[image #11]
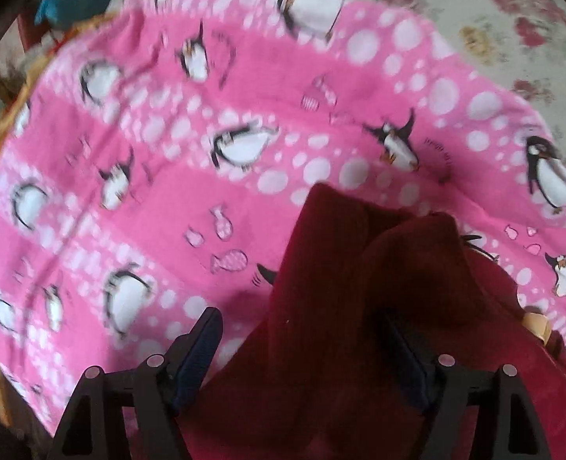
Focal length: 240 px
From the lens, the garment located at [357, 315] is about 9.7 centimetres away.
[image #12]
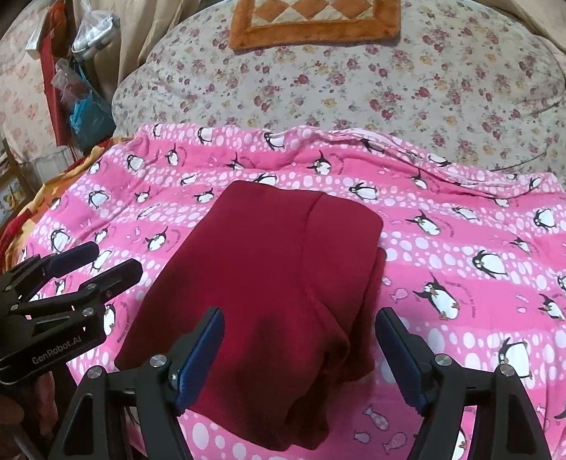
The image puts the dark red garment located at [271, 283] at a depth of 18.4 centimetres.
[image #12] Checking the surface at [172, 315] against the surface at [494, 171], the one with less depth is the surface at [172, 315].
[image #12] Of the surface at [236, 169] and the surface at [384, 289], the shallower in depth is the surface at [384, 289].
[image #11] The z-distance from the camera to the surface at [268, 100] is 17.3 centimetres.
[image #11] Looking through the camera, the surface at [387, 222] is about 12.4 centimetres away.
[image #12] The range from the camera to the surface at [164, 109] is 59.8 centimetres.
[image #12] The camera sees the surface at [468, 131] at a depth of 36.0 centimetres.
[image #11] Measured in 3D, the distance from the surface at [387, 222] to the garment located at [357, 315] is 5.6 centimetres.
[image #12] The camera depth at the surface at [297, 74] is 45.3 centimetres.
